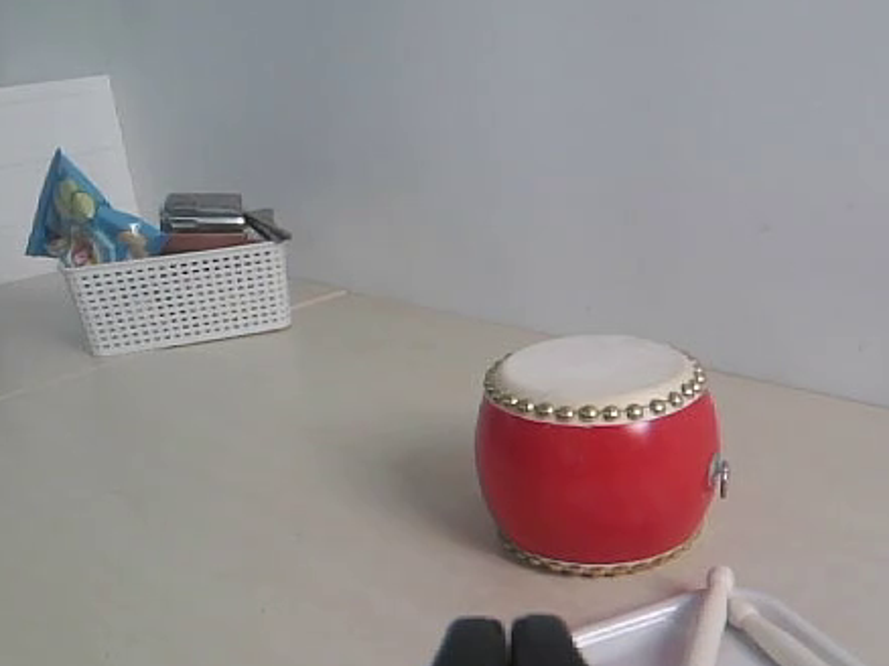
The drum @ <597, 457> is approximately 13.4 cm in width.
